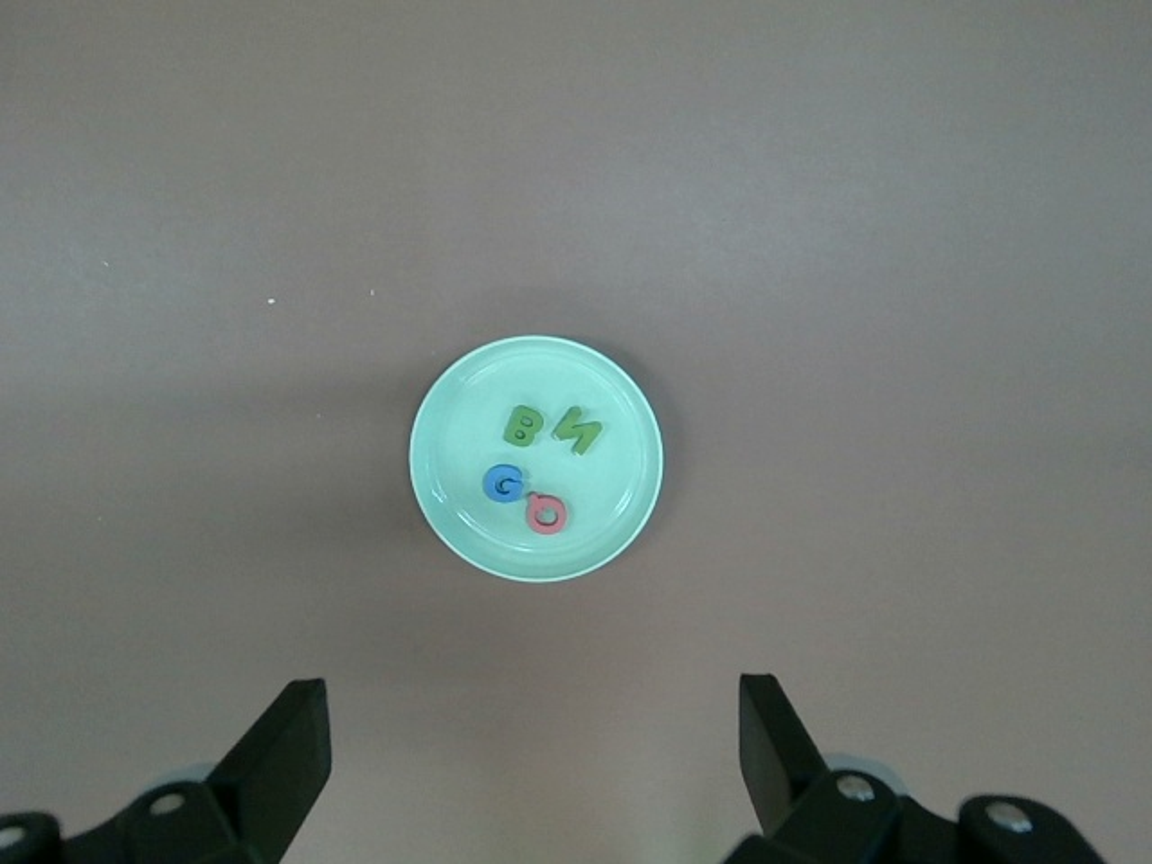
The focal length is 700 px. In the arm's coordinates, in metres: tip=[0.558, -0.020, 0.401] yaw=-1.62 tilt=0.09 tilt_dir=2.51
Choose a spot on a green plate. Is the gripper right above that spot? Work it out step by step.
Green plate: at (542, 413)
Going straight down, the gripper lands at: (585, 414)
Error right in the image ≈ -0.035 m
Error up in the image ≈ 0.002 m
Image right, in the arm's axes = (cos(yaw), sin(yaw)) = (cos(-1.62), sin(-1.62)) = (-0.049, -0.999)
Image up, in the arm's axes = (-sin(yaw), cos(yaw)) = (0.999, -0.049)
Move = error right × image right + error up × image up = -0.035 × (-0.049, -0.999) + 0.002 × (0.999, -0.049) = (0.004, 0.035) m
Goal = tip + move = (0.558, -0.020) + (0.004, 0.035) = (0.562, 0.015) m
Length of the move = √(0.004² + 0.035²) = 0.035 m
Lined up (within 0.02 m)? 0.035 ≥ 0.02, so no
